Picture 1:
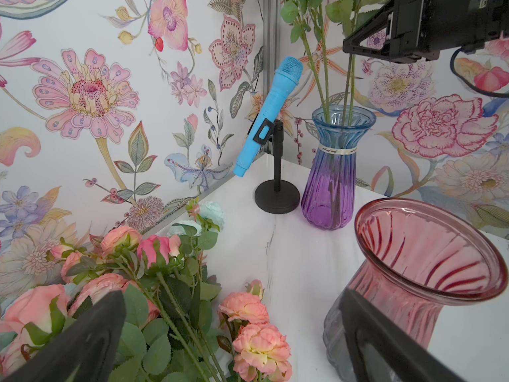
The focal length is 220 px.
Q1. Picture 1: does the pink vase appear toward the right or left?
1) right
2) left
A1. 1

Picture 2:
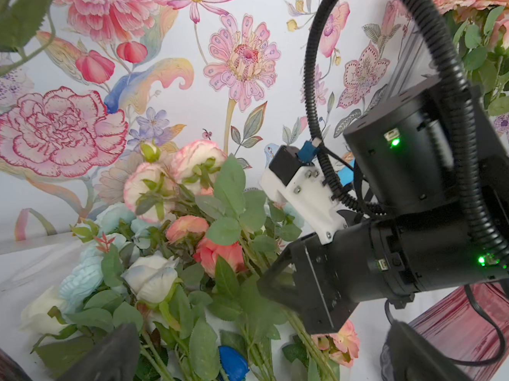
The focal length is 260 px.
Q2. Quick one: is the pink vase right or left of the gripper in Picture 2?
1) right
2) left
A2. 1

